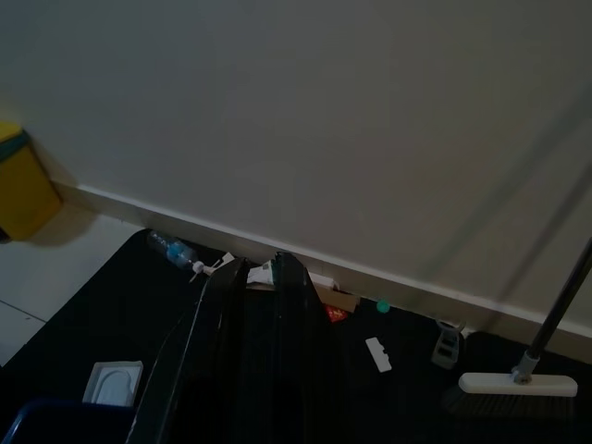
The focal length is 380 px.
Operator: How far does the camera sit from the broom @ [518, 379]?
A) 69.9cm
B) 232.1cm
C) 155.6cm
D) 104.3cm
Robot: A
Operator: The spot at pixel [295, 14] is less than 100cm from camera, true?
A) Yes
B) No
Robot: A
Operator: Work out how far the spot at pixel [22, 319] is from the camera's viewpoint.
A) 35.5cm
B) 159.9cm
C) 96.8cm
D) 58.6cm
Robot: C
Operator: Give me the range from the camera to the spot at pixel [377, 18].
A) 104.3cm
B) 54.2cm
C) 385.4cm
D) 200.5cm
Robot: B
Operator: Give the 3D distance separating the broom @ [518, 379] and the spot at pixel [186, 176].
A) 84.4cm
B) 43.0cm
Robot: A
